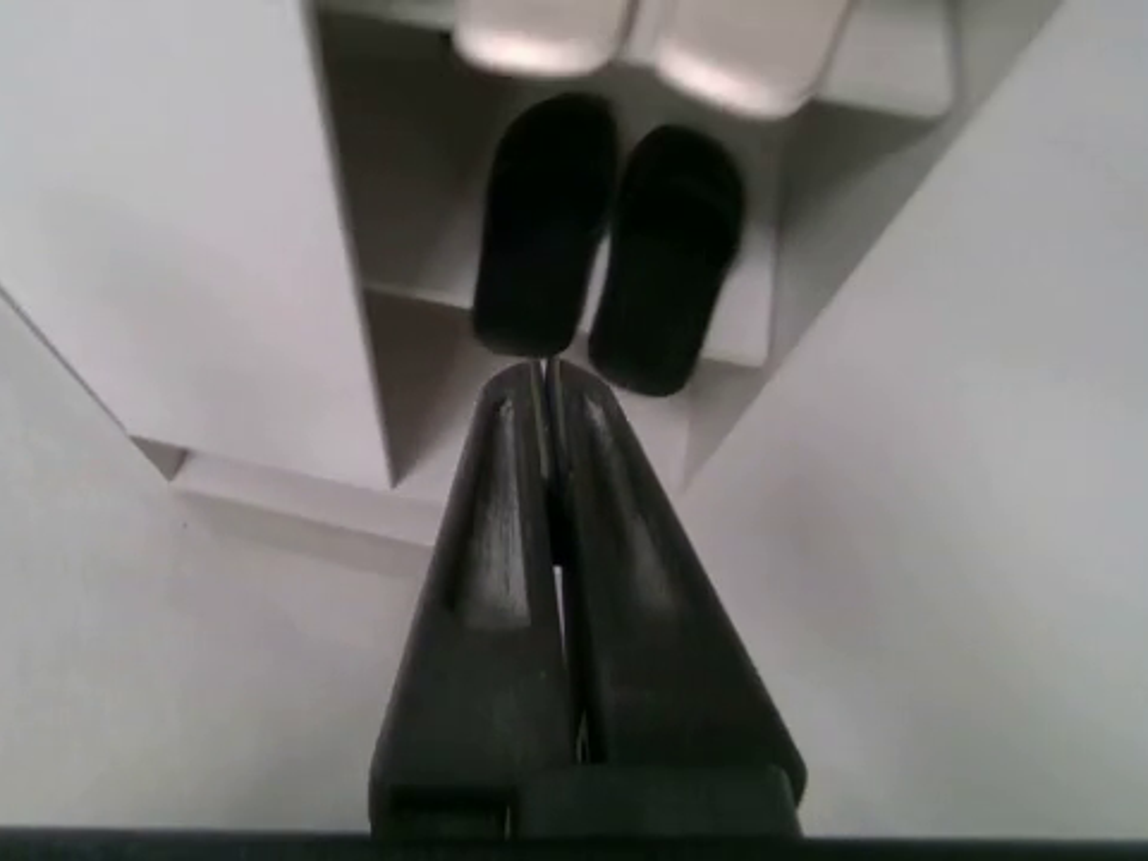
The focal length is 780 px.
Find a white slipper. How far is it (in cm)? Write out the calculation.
Position in the image: (740, 49)
Opposite edges: (654, 59), (828, 59)
Span in the image = 828 − 654 = 174 px
Physical span ≈ 7.4 cm
Depth = focal length × physical span ÷ span in the image = 780 × 7.4 ÷ 174 = 33.2 cm
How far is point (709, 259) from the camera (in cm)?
53.9
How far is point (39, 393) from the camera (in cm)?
88.3
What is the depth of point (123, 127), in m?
0.42
